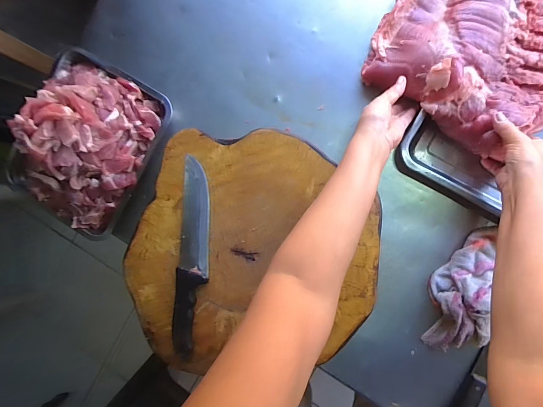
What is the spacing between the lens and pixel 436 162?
1.692 feet

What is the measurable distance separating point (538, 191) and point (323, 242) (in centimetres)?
28.6

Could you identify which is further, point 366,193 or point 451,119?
point 451,119

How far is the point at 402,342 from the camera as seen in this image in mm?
545

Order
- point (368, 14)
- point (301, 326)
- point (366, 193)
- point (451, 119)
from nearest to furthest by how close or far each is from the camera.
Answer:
point (301, 326) → point (366, 193) → point (451, 119) → point (368, 14)

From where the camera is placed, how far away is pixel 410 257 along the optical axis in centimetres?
53.9

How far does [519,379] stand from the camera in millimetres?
272

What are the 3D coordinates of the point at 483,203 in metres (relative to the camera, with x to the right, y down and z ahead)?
(0.347, 0.000, 0.474)

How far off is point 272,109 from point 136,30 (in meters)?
0.31

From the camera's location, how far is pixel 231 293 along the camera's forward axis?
0.51 metres

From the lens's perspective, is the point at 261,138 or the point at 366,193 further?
the point at 261,138

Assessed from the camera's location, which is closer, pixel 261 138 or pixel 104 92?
pixel 261 138

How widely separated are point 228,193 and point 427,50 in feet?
1.25

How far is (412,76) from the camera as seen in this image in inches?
18.35

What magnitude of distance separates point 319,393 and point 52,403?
1.18 metres

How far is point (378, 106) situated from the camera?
425 millimetres

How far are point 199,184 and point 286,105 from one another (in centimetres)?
22.2

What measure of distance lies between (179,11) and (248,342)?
614mm

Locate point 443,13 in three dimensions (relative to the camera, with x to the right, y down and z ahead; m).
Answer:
(0.271, -0.299, 0.462)

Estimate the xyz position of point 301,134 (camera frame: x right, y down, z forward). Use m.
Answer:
(0.058, -0.129, 0.577)

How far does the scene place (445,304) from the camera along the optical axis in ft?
1.62

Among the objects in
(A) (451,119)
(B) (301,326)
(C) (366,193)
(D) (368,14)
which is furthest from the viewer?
(D) (368,14)

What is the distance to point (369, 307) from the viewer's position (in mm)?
460
